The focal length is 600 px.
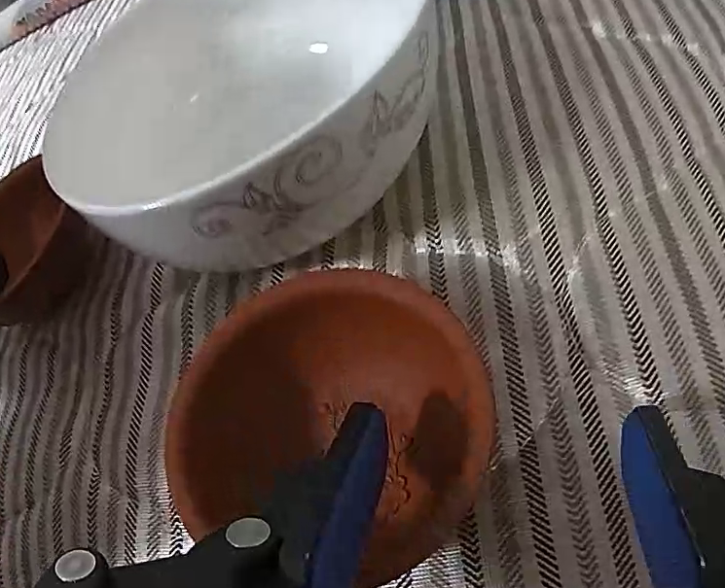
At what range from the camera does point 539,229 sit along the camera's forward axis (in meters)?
0.16

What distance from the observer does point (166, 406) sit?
0.557 feet

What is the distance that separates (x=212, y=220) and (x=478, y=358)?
64 mm

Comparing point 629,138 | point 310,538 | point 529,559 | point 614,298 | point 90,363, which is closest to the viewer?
point 310,538

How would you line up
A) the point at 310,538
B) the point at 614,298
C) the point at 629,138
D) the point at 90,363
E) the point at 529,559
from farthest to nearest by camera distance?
the point at 90,363
the point at 629,138
the point at 614,298
the point at 529,559
the point at 310,538

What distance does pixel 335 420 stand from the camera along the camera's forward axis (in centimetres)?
14.1

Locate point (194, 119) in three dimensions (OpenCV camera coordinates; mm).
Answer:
(-60, -59, 197)

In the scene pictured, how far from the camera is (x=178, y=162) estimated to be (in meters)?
0.19

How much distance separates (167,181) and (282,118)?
1.71 inches

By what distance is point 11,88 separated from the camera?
33.6 cm

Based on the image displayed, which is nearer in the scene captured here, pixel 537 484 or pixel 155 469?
pixel 537 484

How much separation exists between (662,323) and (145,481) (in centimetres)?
14.6

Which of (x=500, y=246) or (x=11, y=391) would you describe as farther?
(x=11, y=391)

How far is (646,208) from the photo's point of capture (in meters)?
0.15

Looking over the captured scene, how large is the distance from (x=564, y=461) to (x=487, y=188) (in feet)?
0.27

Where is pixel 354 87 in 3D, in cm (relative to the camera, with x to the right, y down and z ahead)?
(-0.3, -4.2, 12.0)

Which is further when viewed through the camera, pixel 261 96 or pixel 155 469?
pixel 261 96

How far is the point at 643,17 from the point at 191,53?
0.17 meters

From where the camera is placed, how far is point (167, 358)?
17.9cm

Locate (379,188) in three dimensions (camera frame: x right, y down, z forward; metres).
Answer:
(0.004, -0.027, 0.151)

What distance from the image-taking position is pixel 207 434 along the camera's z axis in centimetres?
13.1

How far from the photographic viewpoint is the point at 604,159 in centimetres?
16.2

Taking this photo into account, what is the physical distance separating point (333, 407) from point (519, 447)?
44 mm
